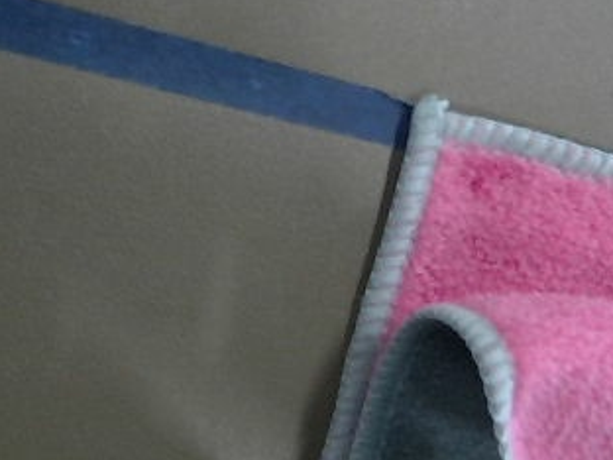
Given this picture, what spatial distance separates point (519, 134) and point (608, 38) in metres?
0.030

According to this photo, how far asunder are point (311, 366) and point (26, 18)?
8.3cm

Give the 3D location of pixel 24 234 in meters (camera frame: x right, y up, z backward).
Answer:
(-0.049, -0.001, -0.162)

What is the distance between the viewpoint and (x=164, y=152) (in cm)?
16.7

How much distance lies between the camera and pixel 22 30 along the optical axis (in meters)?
0.157

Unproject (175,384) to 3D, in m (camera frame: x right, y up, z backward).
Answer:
(-0.024, -0.028, -0.173)

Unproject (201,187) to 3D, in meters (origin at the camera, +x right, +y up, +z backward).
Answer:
(-0.019, 0.008, -0.169)

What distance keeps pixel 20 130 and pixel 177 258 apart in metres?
0.036

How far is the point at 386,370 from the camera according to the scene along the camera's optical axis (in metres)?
0.173

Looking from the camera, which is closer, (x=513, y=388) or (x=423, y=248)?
(x=513, y=388)

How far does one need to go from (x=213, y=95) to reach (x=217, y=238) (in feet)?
0.087

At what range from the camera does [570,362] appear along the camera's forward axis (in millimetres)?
158

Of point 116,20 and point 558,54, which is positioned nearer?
point 116,20

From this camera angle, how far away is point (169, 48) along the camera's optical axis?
16.4 centimetres

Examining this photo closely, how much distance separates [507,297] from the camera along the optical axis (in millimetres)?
167

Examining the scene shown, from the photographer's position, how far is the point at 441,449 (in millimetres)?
175

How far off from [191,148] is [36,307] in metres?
0.039

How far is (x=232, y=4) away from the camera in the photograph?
0.167 m

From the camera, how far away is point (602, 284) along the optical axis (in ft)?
0.626

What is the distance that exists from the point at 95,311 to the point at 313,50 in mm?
62

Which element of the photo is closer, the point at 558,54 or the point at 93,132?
the point at 93,132
